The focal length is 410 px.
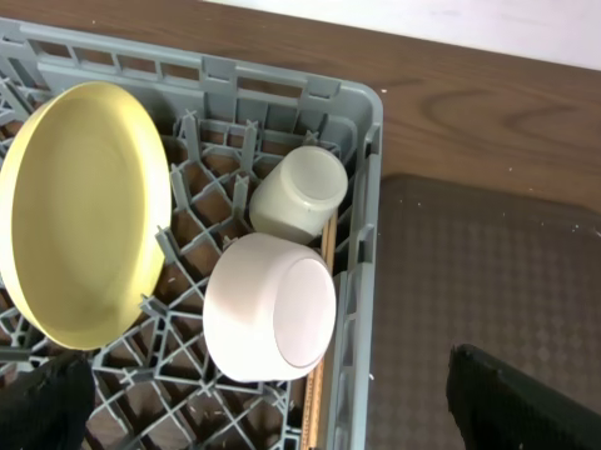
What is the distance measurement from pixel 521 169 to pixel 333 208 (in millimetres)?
288

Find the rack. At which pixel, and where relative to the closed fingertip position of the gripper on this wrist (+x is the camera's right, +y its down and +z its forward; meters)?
(364, 138), offset (0.066, -0.112, 0.275)

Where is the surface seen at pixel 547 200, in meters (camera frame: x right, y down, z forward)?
(0.278, -0.028, 0.482)

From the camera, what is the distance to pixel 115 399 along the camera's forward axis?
12.93 inches

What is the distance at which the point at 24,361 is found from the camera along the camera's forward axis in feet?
1.052

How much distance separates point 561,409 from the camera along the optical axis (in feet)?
0.219

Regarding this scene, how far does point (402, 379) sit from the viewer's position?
39.0cm

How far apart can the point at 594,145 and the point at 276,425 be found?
0.495 m

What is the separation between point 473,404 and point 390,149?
406 mm

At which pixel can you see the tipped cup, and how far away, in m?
(269, 306), 0.270 m

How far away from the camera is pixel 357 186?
36.9 cm

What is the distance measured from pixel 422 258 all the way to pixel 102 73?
369 millimetres

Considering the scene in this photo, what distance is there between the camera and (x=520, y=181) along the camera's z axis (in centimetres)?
48.6

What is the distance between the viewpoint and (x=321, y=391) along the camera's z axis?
1.139 ft

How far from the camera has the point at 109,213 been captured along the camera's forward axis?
12.18 inches

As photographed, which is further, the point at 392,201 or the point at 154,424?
the point at 392,201

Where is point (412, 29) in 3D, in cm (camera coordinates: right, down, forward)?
(14.0, -24.7, 52.3)

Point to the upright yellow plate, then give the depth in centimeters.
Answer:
(83, 214), 27.9 centimeters

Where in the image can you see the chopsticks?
(319, 363)

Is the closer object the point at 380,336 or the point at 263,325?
the point at 263,325

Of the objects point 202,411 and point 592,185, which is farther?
point 592,185
